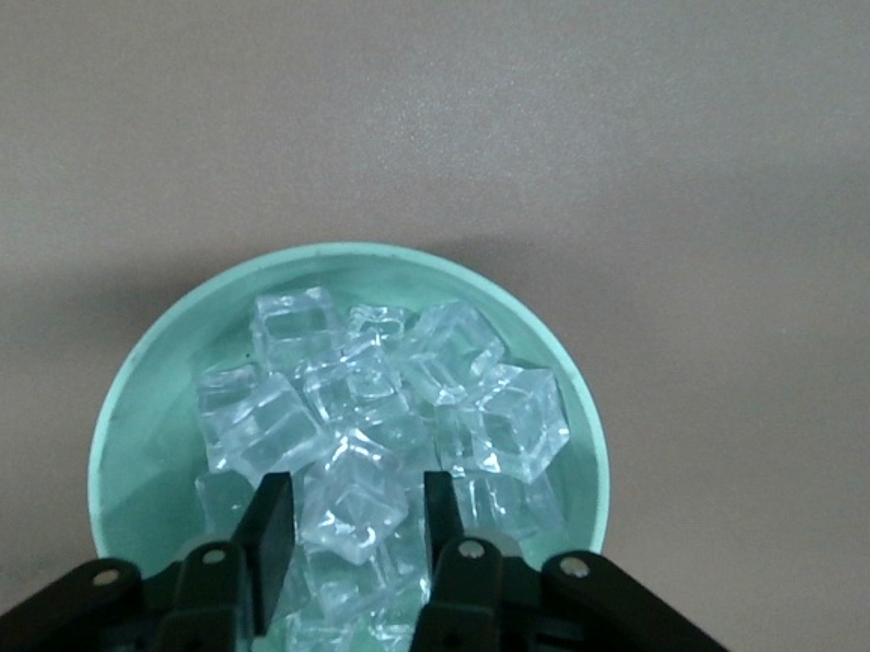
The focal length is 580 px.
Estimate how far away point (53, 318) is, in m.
0.198
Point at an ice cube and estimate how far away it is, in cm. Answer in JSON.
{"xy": [514, 414], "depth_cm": 15.6}
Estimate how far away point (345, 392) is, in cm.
16.8
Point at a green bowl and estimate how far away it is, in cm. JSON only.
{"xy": [148, 460], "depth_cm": 16.8}
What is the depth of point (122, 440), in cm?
15.8
